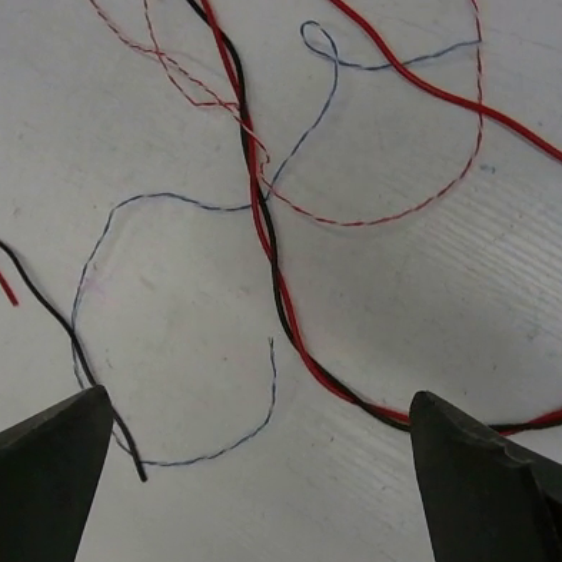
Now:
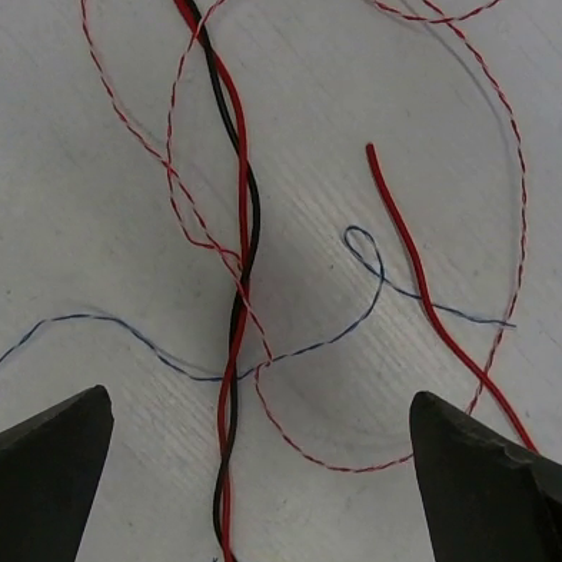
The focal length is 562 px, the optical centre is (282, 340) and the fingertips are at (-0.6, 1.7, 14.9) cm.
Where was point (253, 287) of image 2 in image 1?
[254, 121]
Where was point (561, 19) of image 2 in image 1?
out of view
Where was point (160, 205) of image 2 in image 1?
[172, 93]
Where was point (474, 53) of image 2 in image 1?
out of view
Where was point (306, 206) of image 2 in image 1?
[276, 41]
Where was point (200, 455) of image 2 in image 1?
[257, 276]
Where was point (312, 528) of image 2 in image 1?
[373, 311]
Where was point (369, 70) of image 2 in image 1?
out of view
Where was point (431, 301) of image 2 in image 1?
[400, 62]
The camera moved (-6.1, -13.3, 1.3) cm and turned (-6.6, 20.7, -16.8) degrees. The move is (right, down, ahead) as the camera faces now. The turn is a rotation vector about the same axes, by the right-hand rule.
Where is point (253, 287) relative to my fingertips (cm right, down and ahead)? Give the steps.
In image 1: (254, 121)
Lens distortion: small
Without the rotation = (254, 121) rotated by (6.6, -20.7, 16.8) degrees = (119, -6)
Disparity in y = -6 - 287 = -293 px
Pixels from centre = -6 - 340 = -346 px
Depth = (focal length * move down - pixels from centre * move ahead) / disparity = (562 * (-13.3) - (-346) * 1.3) / (-293) = (-7474.6 - (-449.8)) / (-293) = -7024.8 / (-293) = 24.0 cm
Right of the camera = (x - centre x) * depth / focal length = (253 - 282) * 24.0 / 562 = -1.2 cm
Down from the camera = (y - centre y) * depth / focal length = (287 - 340) * 24.0 / 562 = -2.3 cm
Offset = (right, down, depth) - fingertips = (-1.2, -2.3, 24.0) - (-0.6, 1.7, 14.9) = (-0.6, -4.0, 9.1) cm
Between the fingers? no
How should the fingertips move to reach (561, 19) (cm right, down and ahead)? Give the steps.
In image 1: out of view, so can't triangulate
Depth by eye ~ 22.3 cm
Right of the camera ~ 11.2 cm
Down from the camera ~ -12.9 cm
Offset = (right, down, depth) - fingertips = (11.2, -12.9, 22.3) - (-0.6, 1.7, 14.9) = (11.8, -14.6, 7.4) cm
Between the fingers? no
